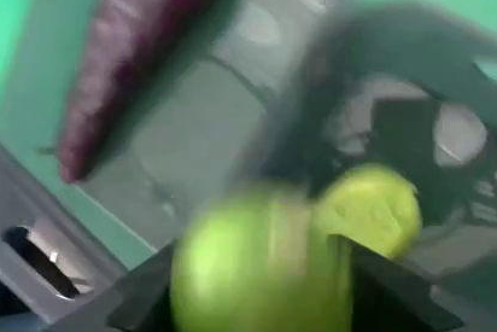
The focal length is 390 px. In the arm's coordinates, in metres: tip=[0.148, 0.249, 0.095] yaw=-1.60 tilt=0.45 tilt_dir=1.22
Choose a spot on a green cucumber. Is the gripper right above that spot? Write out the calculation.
Green cucumber: at (264, 291)
Going straight down, the gripper lands at: (270, 249)
Gap right in the image ≈ 0.011 m
Gap up in the image ≈ 0.005 m (measured parallel to the ground, though from here the point appears below the landing spot)
Image right, in the arm's axes = (cos(yaw), sin(yaw)) = (cos(-1.60), sin(-1.60)) = (-0.029, -1.000)
Image up, in the arm's axes = (-sin(yaw), cos(yaw)) = (1.000, -0.029)
Move = gap right * image right + gap up * image up = 0.011 * (-0.029, -1.000) + 0.005 * (1.000, -0.029) = (0.005, -0.011) m
Target = tip + move = (0.148, 0.249) + (0.005, -0.011) = (0.153, 0.238) m
Length of the move = sqrt(0.005^2 + (-0.011)^2) = 0.012 m
Lined up (within 0.02 m)? 0.012 < 0.02, so yes
